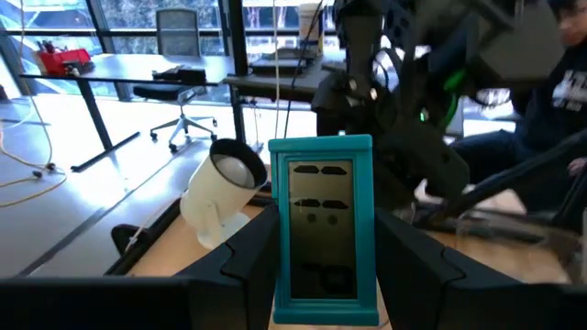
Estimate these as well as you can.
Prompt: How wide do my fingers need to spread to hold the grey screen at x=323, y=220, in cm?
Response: about 2.2 cm

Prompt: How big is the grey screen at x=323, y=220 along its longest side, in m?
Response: about 0.046 m

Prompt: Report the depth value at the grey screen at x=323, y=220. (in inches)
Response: about 3.9 in

